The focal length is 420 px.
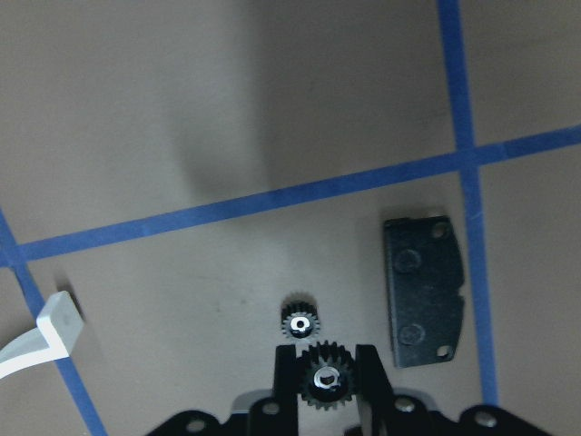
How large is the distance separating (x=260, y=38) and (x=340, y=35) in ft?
0.12

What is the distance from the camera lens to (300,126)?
206 mm

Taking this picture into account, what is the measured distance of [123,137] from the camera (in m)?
0.20

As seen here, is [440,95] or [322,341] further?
[322,341]

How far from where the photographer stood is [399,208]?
0.22 metres

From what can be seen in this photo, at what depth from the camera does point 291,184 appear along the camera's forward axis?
0.706 feet

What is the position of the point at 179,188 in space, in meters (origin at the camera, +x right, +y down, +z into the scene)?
(-0.057, -0.016, 0.213)

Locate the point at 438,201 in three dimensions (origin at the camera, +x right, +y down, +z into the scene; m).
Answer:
(0.076, -0.010, 0.222)

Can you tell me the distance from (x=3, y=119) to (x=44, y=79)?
0.093 ft

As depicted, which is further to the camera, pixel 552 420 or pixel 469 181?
pixel 552 420

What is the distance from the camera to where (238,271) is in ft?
0.75

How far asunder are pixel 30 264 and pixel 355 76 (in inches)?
7.59

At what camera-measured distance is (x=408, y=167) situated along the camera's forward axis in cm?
21.6

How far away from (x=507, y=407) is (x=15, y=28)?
1.120 feet

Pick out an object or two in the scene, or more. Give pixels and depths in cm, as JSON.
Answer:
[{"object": "gear", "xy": [326, 380], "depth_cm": 15.3}]

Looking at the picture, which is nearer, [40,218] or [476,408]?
[476,408]

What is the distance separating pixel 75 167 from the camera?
207mm

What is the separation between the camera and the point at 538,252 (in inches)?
9.23
